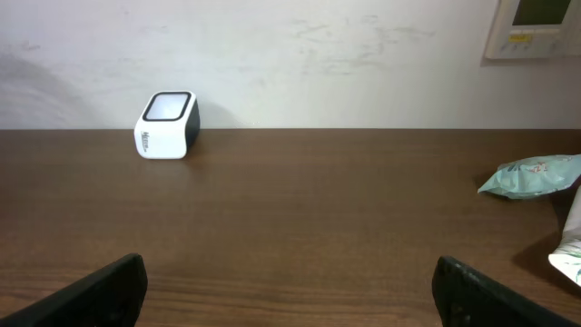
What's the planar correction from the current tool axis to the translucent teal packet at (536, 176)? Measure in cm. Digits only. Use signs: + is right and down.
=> +32.1, +10.3
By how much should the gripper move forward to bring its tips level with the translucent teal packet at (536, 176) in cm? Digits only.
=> 26.8
